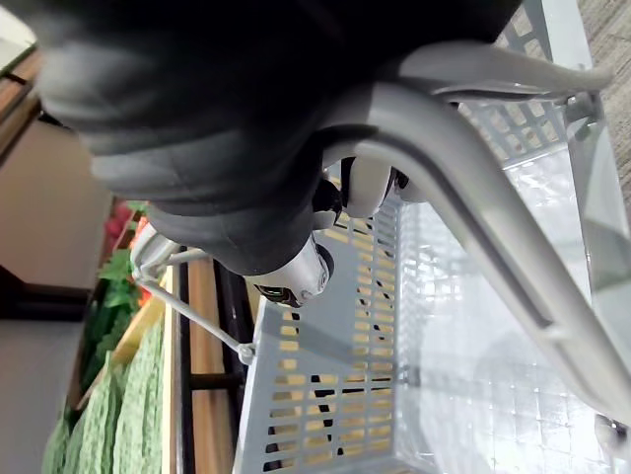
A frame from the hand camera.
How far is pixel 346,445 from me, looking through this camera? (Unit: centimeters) Around 29.0 cm.
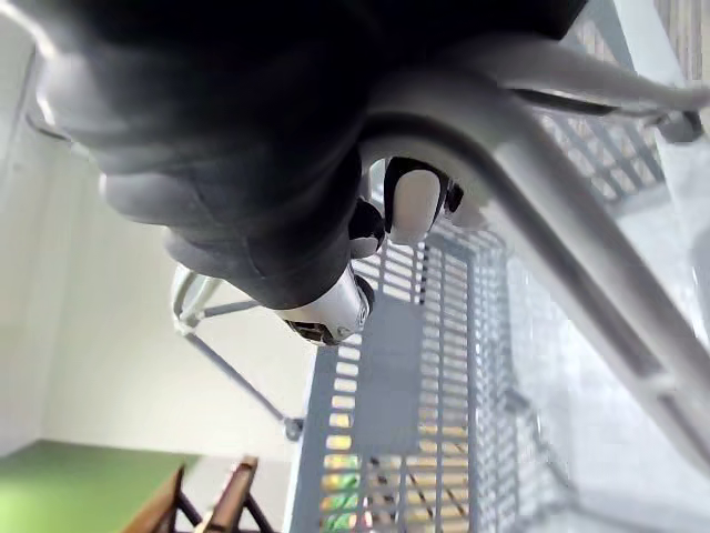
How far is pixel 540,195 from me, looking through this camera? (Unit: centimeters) Around 6.0 cm.
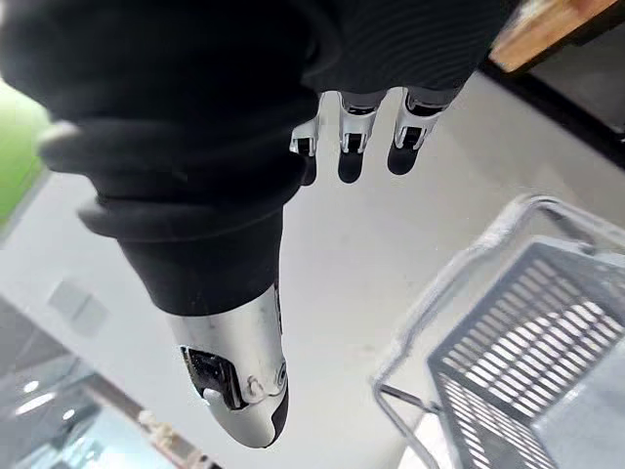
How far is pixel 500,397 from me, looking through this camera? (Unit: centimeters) Around 48.0 cm.
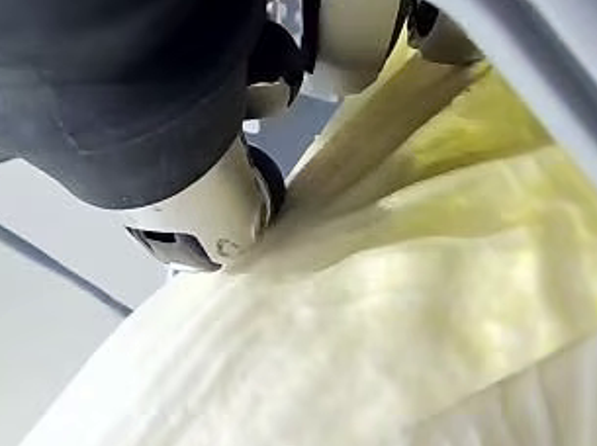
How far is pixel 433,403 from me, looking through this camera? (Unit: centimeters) Around 10.4 cm.
